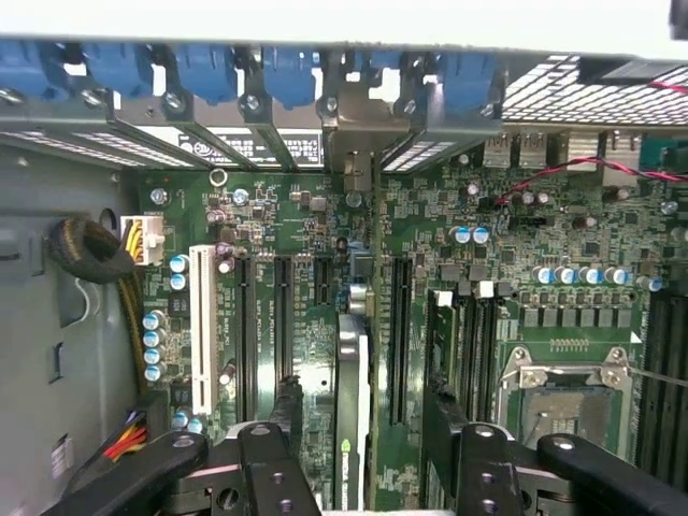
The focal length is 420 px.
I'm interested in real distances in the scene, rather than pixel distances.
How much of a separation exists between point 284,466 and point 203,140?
0.100 meters

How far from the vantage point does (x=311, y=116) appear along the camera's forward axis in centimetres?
11.2

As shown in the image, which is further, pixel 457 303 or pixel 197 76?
pixel 457 303

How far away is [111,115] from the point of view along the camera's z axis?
0.355 ft

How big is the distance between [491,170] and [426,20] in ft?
0.535

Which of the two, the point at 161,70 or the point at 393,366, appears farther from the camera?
the point at 393,366

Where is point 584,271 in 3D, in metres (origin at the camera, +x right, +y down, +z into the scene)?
(0.128, 0.005, 0.224)

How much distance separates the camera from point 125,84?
0.099 m

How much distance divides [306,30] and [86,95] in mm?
69

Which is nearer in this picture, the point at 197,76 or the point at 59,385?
the point at 197,76

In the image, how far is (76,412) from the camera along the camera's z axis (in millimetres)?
177

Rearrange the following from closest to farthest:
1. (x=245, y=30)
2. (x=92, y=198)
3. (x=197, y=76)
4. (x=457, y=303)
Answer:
(x=245, y=30) → (x=197, y=76) → (x=92, y=198) → (x=457, y=303)

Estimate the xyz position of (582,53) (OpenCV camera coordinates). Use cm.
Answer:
(4.0, -3.5, 7.1)

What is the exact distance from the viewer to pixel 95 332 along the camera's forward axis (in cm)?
19.1

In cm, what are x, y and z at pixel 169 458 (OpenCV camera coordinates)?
(-3.8, 4.3, 9.2)

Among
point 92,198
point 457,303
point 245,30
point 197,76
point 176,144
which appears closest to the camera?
point 245,30

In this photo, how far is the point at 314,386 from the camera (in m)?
0.229

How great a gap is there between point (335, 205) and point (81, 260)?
0.117 meters

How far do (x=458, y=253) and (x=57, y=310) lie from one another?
18.5 cm

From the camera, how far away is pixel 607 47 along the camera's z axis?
7.0cm

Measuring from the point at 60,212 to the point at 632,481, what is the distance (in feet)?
0.649

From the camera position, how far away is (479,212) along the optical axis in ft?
0.727

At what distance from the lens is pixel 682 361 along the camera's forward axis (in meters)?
0.233
